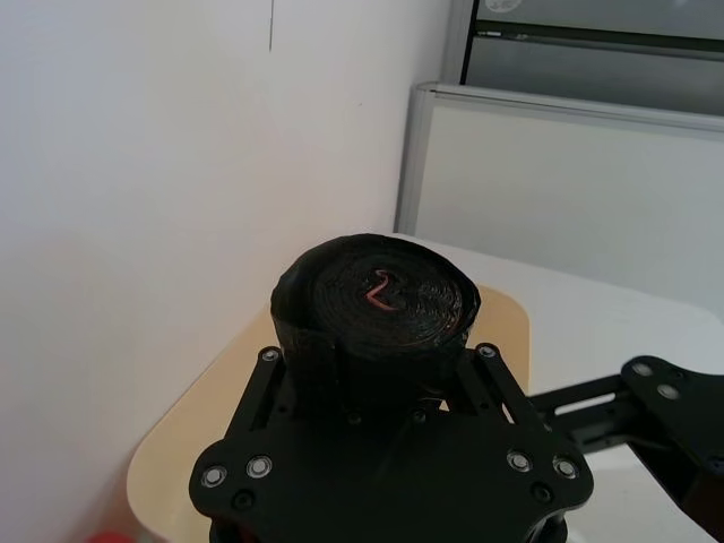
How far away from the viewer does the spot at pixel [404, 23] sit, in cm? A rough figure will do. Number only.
62
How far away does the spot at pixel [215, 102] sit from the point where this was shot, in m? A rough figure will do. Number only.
0.29
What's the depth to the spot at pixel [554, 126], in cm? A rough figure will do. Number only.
70
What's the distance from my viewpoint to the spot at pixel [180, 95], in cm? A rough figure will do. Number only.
26
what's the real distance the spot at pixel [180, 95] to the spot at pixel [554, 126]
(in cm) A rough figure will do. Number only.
62
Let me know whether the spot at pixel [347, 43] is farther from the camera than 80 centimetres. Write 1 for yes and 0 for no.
0
